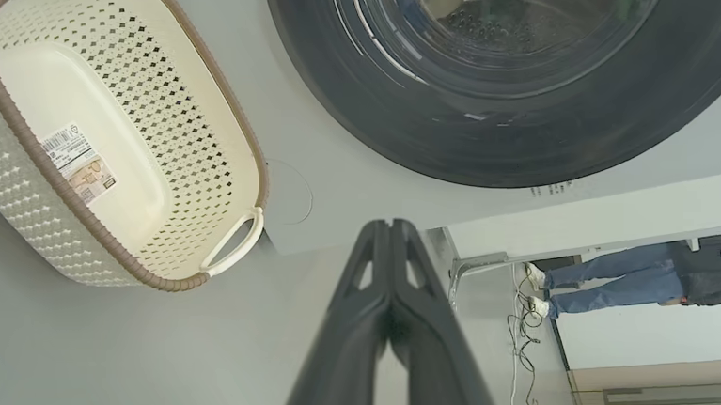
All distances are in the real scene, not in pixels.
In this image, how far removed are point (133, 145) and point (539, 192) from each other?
47.5 centimetres

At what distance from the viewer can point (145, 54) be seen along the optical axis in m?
0.493

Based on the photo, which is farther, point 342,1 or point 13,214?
point 342,1

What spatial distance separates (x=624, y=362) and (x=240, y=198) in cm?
442.8

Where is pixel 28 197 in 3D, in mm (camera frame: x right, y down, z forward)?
(-250, -4, 351)

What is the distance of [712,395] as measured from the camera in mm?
3837

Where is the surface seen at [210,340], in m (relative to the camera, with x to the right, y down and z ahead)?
(-0.189, 0.174, 0.600)

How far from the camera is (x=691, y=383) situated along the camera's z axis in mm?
3850

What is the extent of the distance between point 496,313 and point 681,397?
10.270ft

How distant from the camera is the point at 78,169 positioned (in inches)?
18.62

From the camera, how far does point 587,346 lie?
13.043 ft

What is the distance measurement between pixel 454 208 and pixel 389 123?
14.7 centimetres

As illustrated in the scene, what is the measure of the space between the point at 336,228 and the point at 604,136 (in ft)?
1.176

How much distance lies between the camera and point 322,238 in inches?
25.98

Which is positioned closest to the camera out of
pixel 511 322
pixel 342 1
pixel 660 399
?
pixel 342 1

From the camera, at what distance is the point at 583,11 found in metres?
0.433

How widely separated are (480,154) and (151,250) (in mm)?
369

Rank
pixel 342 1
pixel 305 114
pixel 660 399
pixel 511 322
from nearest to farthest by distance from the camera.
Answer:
pixel 342 1 < pixel 305 114 < pixel 511 322 < pixel 660 399

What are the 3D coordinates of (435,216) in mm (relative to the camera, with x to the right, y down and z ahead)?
(97, 19, 581)

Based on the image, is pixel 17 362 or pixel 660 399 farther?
pixel 660 399

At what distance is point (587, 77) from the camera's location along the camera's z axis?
0.444 m

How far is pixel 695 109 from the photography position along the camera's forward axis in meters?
0.396
